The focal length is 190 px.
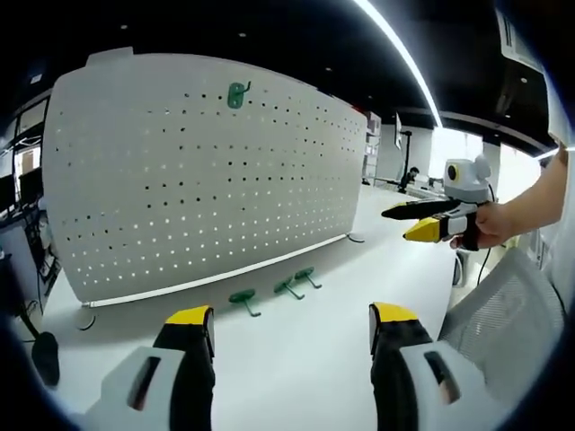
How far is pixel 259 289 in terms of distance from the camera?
1.033ft

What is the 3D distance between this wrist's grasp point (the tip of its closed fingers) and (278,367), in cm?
13.5

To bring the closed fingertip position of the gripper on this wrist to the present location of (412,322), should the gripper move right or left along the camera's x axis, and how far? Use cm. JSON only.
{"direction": "right", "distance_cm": 6.2}

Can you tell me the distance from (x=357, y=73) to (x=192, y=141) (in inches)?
149.18

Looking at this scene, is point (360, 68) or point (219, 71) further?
point (360, 68)

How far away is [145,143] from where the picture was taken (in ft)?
0.598

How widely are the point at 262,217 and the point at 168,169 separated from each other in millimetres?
189

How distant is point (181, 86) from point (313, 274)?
402 mm

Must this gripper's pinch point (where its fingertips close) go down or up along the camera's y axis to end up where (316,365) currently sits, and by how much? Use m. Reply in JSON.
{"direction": "down", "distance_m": 0.128}

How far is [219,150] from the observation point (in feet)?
0.843

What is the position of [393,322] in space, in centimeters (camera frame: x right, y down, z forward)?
(4.9, 4.9, 7.1)

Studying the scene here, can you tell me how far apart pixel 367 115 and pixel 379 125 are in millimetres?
594

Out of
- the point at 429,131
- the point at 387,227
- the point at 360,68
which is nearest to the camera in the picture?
the point at 387,227

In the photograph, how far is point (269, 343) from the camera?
210mm

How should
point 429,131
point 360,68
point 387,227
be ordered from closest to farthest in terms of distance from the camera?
point 387,227 < point 360,68 < point 429,131

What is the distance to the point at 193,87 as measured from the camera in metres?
0.194

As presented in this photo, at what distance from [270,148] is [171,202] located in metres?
0.186

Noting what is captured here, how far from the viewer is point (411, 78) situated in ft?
7.498

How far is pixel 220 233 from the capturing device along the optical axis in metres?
0.302

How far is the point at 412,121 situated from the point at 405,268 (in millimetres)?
5645

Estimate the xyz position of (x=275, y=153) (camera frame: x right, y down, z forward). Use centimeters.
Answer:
(-2.6, -11.7, 32.2)

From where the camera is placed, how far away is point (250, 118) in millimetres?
269

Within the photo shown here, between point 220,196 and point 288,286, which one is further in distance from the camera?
point 288,286

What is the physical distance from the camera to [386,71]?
7.550 feet

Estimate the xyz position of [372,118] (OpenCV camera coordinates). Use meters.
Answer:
(2.224, -2.729, 4.248)

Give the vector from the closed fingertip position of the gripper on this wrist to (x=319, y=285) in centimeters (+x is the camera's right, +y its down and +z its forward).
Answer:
(5.7, 7.1, 21.1)
